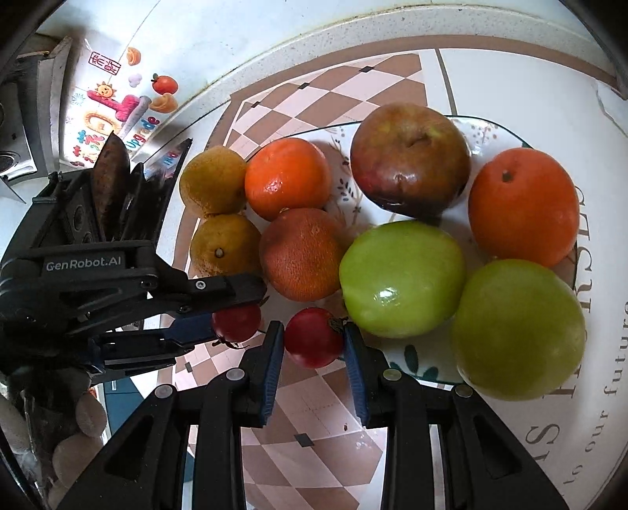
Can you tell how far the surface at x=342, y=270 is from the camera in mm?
~110 millimetres.
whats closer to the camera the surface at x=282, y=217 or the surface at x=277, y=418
The surface at x=282, y=217.
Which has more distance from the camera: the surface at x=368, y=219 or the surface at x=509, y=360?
The surface at x=368, y=219.
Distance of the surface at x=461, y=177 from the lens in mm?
~91 millimetres.
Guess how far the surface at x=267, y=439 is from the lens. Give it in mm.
~171 millimetres.
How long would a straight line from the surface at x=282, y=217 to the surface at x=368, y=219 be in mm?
~60 millimetres.
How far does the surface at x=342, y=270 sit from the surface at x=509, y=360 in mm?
~80 millimetres.
